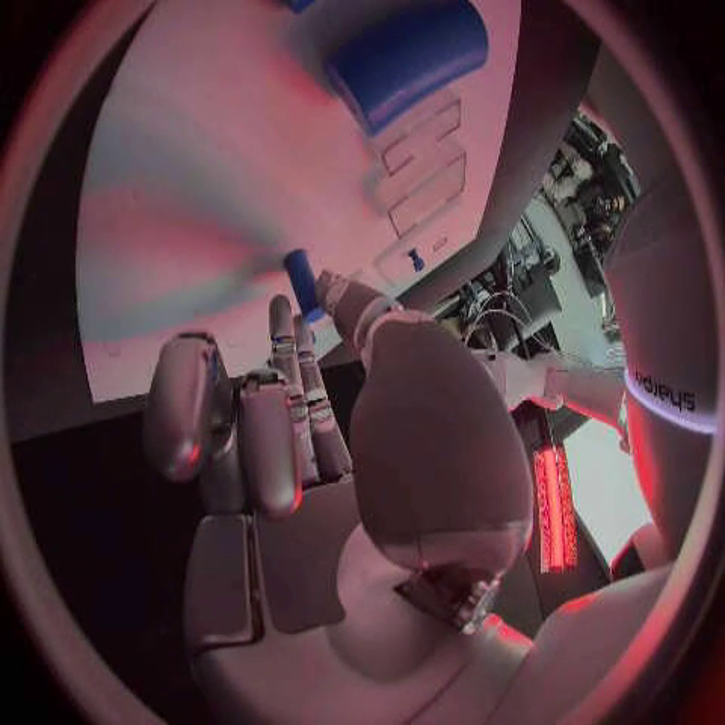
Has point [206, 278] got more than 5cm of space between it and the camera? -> Yes.
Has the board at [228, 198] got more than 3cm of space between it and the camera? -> Yes.
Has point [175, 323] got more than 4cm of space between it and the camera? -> Yes.
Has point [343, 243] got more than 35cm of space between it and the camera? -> No.
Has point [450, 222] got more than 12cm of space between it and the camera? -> Yes.
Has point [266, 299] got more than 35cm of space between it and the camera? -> No.
